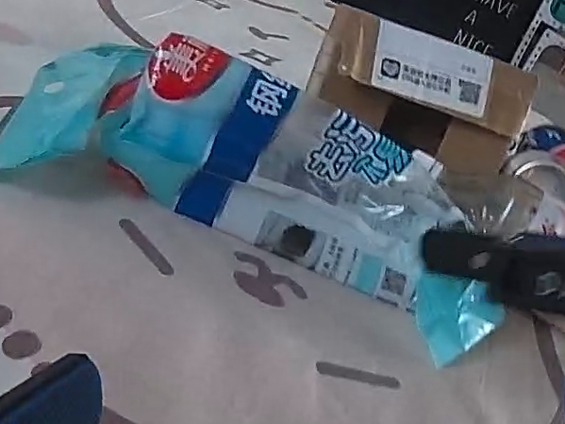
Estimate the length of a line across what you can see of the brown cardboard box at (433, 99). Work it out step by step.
Real size ≈ 13.3 cm
Edge pixels: (319, 54), (518, 133)
Size in the image = sqrt((518 - 319)^2 + (133 - 54)^2) = 214 px
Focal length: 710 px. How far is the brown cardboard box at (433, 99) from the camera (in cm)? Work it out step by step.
Depth = focal length * real size / size in the image = 710 * 13.3 / 214 = 44.1 cm
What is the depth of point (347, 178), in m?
0.319
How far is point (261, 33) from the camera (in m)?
0.589
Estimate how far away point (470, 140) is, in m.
0.434
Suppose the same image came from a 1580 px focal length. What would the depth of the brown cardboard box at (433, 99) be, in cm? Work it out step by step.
Depth = focal length * real size / size in the image = 1580 * 13.3 / 214 = 98.2 cm
